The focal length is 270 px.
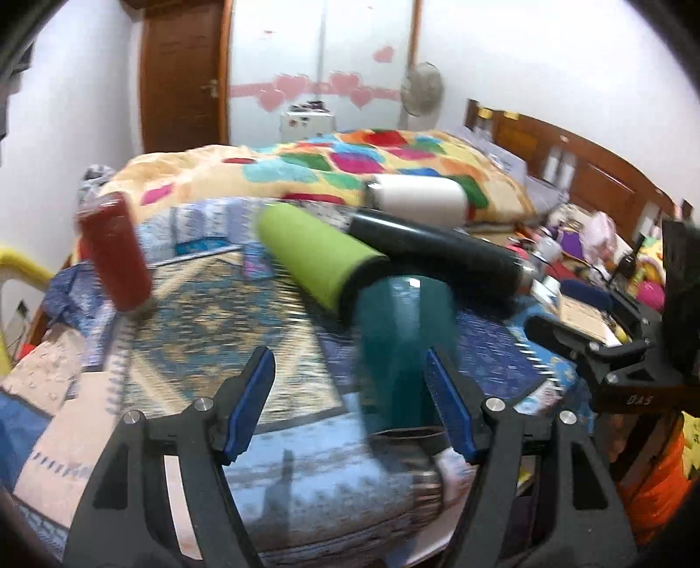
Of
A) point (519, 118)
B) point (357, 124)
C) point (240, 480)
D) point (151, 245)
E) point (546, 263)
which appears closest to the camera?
point (240, 480)

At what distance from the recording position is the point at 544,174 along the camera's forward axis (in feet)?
3.438

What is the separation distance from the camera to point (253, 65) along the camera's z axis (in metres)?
1.389

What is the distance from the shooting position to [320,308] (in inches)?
9.81

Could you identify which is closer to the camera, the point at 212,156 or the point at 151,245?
the point at 151,245

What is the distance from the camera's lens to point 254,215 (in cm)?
49.3

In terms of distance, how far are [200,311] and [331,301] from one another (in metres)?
0.136

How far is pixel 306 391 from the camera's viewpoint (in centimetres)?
17.9

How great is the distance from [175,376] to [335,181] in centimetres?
57.5

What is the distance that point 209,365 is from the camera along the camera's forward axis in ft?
0.613

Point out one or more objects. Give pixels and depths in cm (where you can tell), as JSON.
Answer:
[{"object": "green tumbler", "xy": [315, 258], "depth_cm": 22.2}, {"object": "red bottle", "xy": [116, 254]}, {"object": "dark teal cup", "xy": [403, 350], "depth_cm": 13.5}]

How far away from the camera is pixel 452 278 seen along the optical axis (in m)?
0.252

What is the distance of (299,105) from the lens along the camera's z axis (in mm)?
1553

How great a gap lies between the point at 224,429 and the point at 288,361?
0.139m

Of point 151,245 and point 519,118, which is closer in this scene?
point 151,245

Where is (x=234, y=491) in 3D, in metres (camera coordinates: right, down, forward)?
(-0.070, 0.125, 0.113)

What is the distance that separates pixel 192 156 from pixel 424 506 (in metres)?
0.966

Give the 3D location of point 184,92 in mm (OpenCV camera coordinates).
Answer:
(-1532, -1742, 1644)
